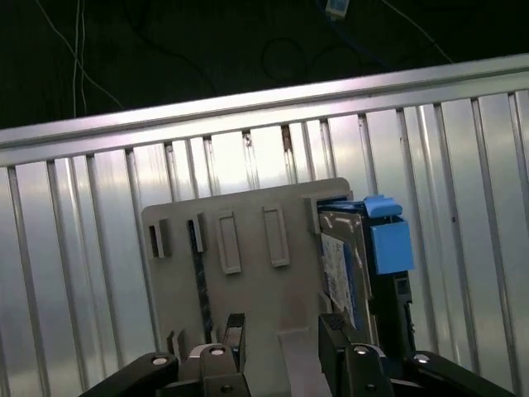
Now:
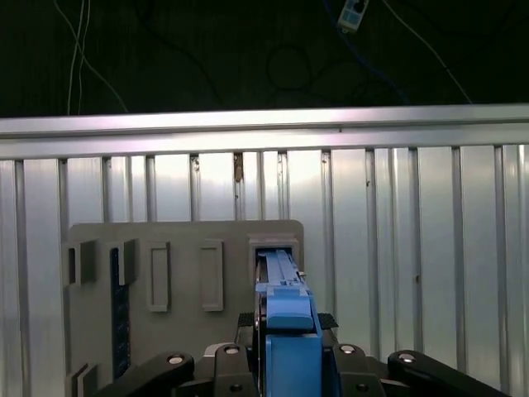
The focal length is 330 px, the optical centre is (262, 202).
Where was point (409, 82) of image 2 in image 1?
[400, 60]
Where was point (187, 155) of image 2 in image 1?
[240, 133]
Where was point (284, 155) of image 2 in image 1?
[325, 123]
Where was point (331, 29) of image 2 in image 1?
[319, 18]
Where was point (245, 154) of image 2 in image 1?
[290, 125]
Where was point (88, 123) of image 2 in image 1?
[147, 114]
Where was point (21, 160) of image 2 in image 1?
[91, 154]
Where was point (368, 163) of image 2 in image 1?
[399, 121]
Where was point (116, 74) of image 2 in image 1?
[118, 84]
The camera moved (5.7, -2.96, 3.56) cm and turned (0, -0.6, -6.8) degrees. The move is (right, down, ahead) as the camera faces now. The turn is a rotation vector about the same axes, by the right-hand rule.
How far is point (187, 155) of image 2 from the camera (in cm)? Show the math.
Same point in image 1: (240, 133)
Lens distortion: small
Corrected for the turn = (240, 133) rotated by (0, 0.6, 6.8) degrees = (252, 131)
Shift in x = 252 - 187 = 65 px
Pixels from centre = 252 - 262 = -10 px
Depth = (focal length × move right - pixels from centre × move ahead) / shift = (330 × 5.7 - (-10) × 3.56) / 65 = (1881 - (-35.6)) / 65 = 1916.6 / 65 = 29.5 cm
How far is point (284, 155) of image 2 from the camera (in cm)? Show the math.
Same point in image 1: (325, 123)
Lens distortion: small
Corrected for the turn = (325, 123) rotated by (0, 0.6, 6.8) degrees = (338, 131)
Shift in x = 338 - 284 = 54 px
Pixels from centre = 338 - 262 = 76 px
Depth = (focal length × move right - pixels from centre × move ahead) / shift = (330 × 5.7 - 76 × 3.56) / 54 = (1881 - 270.56) / 54 = 1610.44 / 54 = 29.8 cm
